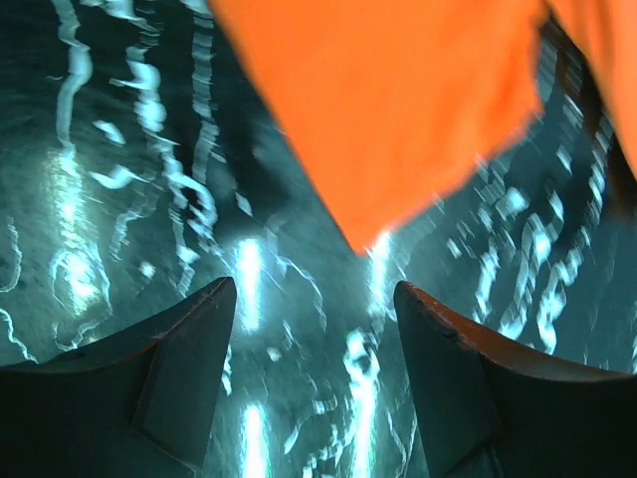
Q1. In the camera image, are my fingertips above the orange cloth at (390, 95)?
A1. No.

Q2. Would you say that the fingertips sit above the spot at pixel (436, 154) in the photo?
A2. No.

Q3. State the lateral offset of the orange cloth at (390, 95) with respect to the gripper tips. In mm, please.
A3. About 39 mm to the right, I think.

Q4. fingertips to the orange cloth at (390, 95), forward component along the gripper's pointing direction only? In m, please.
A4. Estimated 0.11 m.

